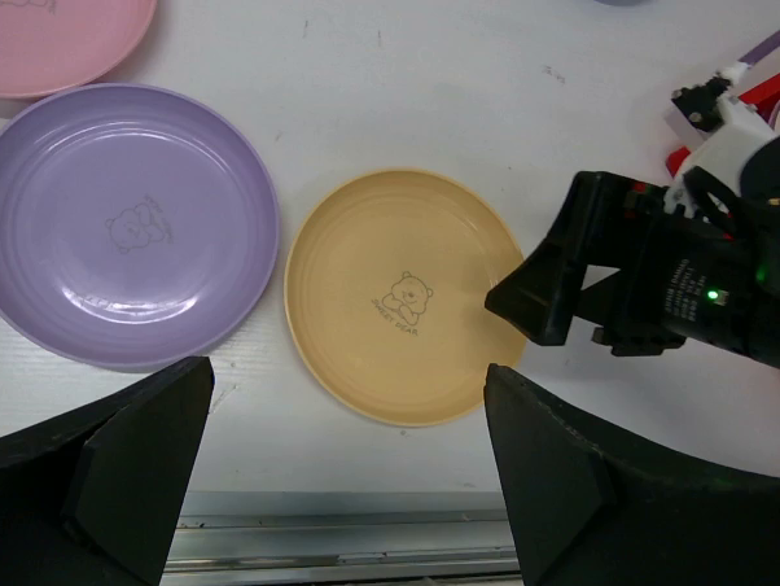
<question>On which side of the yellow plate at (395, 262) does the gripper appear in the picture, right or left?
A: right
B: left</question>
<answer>B</answer>
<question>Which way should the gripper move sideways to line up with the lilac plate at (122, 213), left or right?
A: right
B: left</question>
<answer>B</answer>
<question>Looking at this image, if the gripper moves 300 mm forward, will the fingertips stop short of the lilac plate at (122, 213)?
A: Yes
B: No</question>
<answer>B</answer>
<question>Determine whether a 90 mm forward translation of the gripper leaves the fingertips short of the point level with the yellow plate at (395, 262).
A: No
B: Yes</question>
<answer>B</answer>
